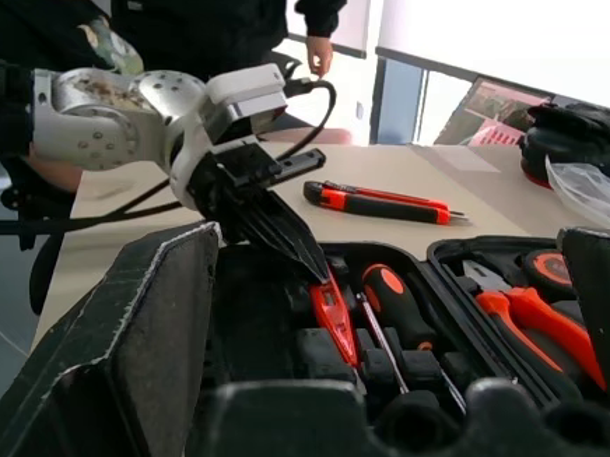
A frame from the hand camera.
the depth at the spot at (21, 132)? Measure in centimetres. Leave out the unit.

34.9

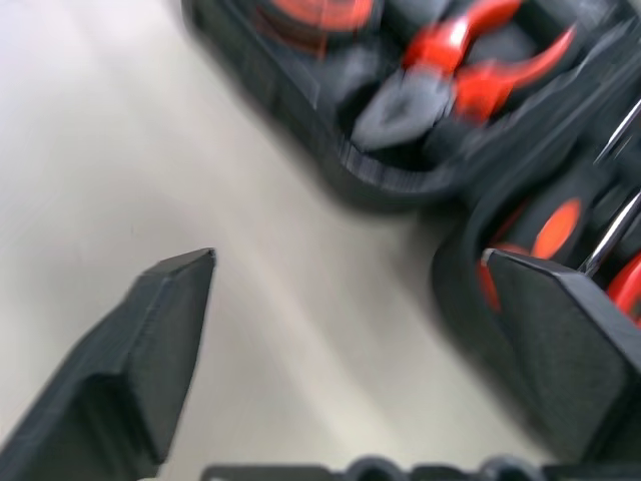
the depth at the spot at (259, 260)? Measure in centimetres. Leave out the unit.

12.6

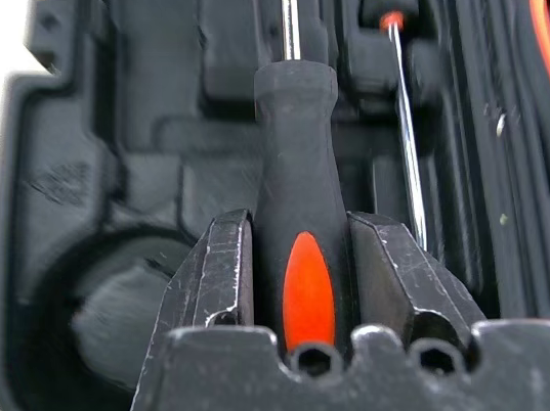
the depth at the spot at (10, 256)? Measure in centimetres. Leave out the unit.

10.3

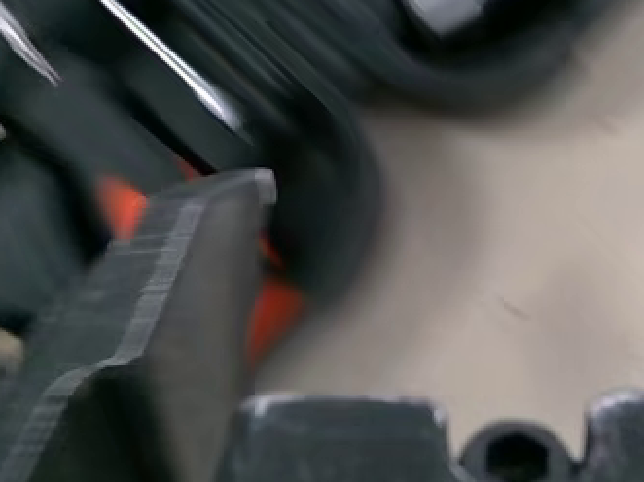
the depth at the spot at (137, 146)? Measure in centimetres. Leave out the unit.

17.9

